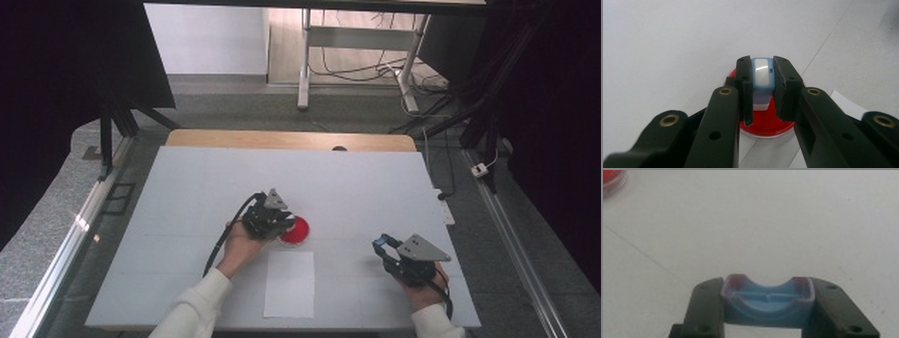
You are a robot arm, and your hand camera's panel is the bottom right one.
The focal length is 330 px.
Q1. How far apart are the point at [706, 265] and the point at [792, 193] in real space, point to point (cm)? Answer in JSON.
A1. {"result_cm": 12.3}

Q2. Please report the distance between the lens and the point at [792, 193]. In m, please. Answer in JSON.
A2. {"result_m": 0.290}

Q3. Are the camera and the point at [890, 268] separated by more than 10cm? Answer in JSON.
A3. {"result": true}

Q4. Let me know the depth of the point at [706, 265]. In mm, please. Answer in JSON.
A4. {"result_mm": 201}

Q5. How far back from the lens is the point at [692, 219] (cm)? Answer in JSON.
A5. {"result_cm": 23.4}

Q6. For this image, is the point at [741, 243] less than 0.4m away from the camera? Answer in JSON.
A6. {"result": true}

